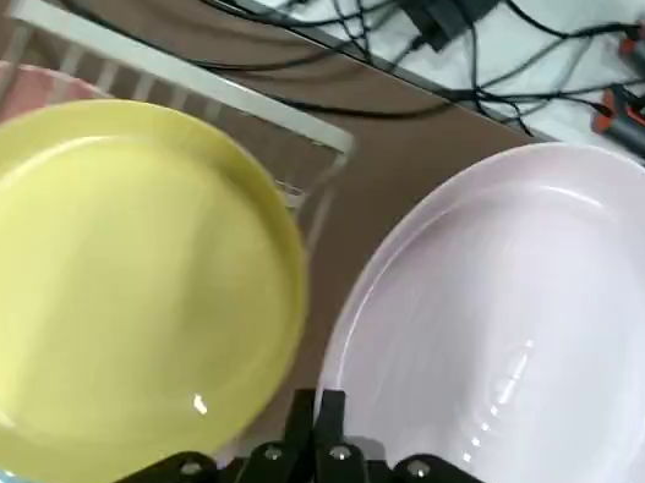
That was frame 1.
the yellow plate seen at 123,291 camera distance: 241 mm.
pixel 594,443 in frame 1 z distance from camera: 197 mm.
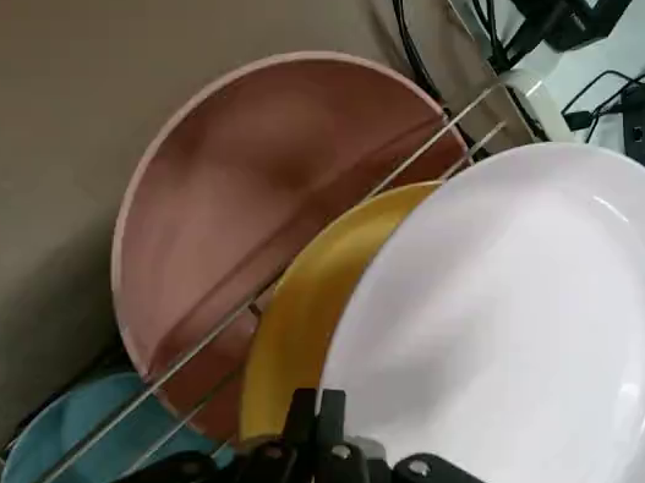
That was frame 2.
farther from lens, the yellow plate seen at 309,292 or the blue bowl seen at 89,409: The blue bowl.
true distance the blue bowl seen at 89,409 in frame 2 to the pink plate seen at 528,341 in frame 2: 238 mm.
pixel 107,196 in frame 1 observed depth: 244 mm.
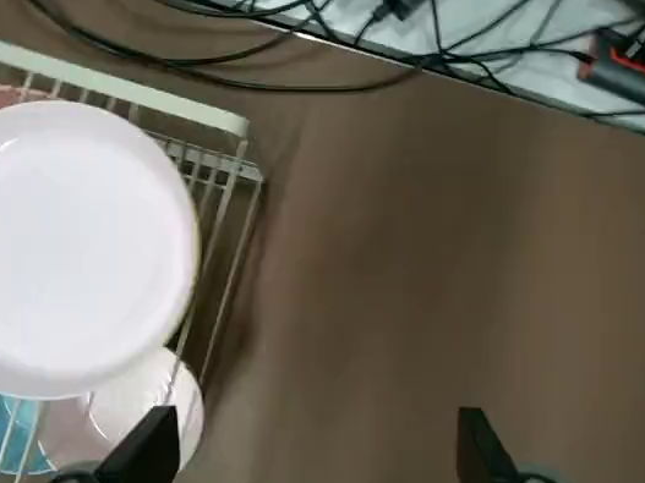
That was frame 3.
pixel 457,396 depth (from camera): 488 mm.
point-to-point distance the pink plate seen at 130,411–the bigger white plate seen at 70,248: 159 mm.
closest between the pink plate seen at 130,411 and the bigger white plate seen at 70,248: The bigger white plate.
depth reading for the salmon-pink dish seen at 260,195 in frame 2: 323 mm.
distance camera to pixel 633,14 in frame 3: 521 mm.
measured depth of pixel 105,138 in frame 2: 321 mm.
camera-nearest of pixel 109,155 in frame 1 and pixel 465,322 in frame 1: Pixel 465,322 in frame 1.
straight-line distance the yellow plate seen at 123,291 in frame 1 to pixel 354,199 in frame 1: 264 mm.
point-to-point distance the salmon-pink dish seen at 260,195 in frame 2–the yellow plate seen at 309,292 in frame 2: 148 mm.
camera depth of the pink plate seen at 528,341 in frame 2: 187 mm.
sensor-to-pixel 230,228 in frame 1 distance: 250 mm.
